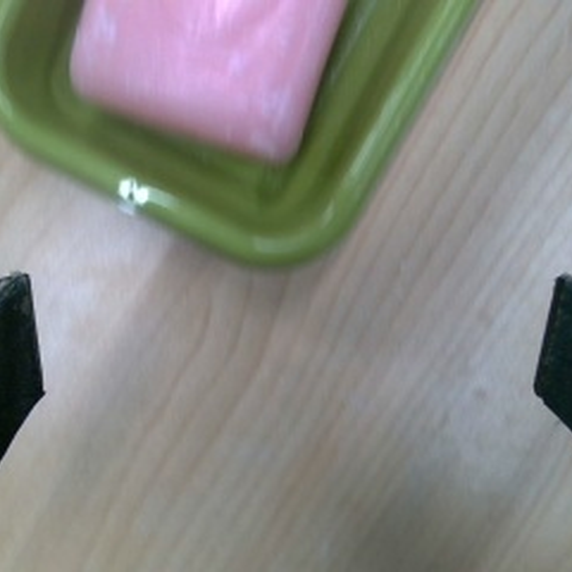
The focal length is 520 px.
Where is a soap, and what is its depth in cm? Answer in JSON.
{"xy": [206, 60], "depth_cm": 10.6}
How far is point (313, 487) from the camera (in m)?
0.16
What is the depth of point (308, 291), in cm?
15.5
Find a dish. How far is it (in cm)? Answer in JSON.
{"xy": [265, 225], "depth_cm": 11.8}
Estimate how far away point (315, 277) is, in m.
0.15
